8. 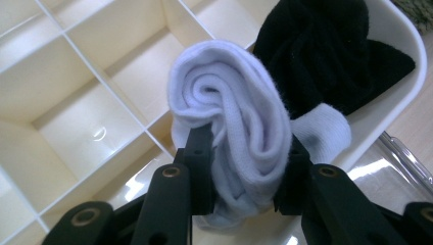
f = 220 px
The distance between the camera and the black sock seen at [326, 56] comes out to 4.0 in.
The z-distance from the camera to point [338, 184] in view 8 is 2.5 in.
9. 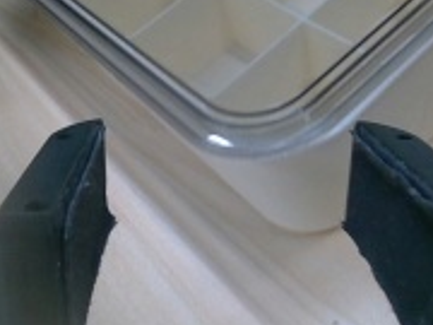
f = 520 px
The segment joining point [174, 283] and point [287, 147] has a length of 3.8 in.
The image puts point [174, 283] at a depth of 8.6 in.
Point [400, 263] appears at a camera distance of 3.4 in.
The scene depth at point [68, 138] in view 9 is 3.6 in.
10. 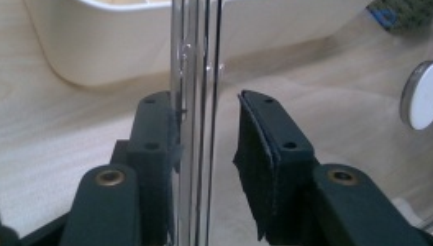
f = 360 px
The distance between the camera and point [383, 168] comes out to 11.7 in.
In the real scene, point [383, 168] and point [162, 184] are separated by 10.3 in, point to point.
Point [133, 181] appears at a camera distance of 2.7 in.
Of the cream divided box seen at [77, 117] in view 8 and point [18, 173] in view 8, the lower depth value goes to point [18, 173] in view 8.
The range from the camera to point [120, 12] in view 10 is 6.0 in.
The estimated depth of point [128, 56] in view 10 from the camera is 7.8 in.
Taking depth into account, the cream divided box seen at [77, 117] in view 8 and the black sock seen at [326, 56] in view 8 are 6.0 in apart.
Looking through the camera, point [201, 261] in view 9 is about 8.7 in away.
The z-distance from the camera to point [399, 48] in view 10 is 16.0 in.
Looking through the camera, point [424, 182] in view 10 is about 12.2 in away.
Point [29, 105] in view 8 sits 5.1 in from the camera.
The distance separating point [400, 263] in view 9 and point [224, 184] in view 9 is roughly 6.0 in.
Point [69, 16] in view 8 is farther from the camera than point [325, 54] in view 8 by 2.2 in.
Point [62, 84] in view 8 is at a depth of 5.3 in.
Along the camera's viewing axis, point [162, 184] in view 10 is 3.0 in out.
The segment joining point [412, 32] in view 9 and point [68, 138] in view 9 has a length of 4.3 in.
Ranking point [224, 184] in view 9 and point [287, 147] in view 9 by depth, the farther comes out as point [224, 184] in view 9.
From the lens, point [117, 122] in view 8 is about 5.8 in away.
